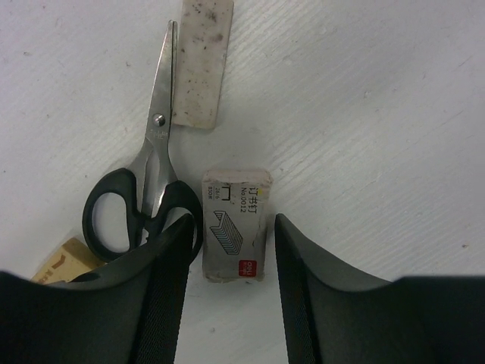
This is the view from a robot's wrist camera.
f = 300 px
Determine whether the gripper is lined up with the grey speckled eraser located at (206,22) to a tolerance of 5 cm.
No

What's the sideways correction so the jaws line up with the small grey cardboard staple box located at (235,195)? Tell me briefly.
About 0.3 cm to the right.

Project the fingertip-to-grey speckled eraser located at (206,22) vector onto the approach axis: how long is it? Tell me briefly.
Something like 5.0 cm.

